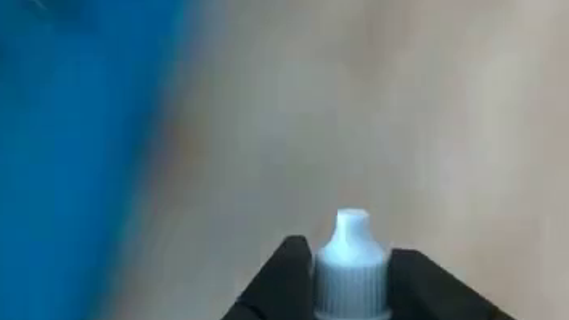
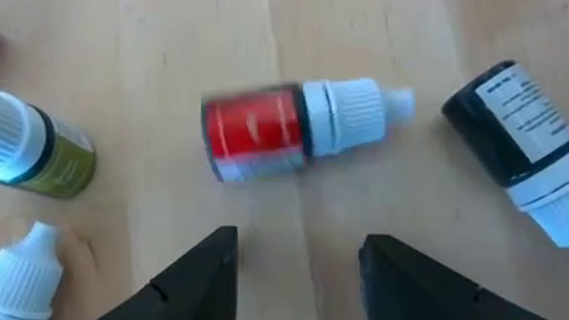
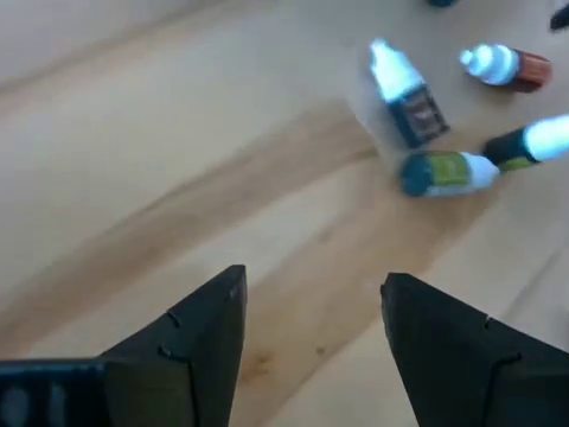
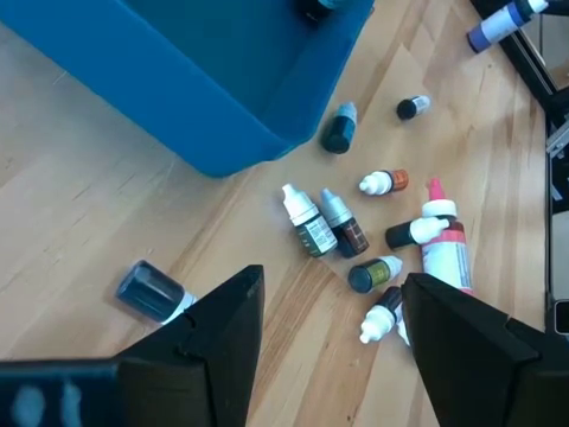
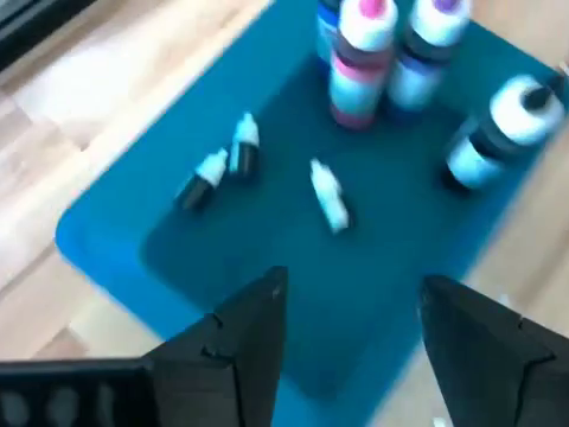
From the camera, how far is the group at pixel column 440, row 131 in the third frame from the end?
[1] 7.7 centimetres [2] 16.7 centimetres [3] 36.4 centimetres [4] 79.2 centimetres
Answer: [2] 16.7 centimetres
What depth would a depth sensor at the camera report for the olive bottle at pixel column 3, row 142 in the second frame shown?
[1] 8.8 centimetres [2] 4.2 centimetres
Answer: [1] 8.8 centimetres
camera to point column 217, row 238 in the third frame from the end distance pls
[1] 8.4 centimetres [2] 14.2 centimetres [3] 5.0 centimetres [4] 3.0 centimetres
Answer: [2] 14.2 centimetres
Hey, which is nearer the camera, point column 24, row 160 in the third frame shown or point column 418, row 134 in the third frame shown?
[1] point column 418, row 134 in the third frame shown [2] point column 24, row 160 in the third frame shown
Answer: [2] point column 24, row 160 in the third frame shown
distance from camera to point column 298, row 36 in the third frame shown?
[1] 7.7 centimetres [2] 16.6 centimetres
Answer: [2] 16.6 centimetres
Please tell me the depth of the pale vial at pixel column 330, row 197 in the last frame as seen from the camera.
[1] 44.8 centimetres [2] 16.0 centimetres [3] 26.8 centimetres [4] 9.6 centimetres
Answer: [3] 26.8 centimetres
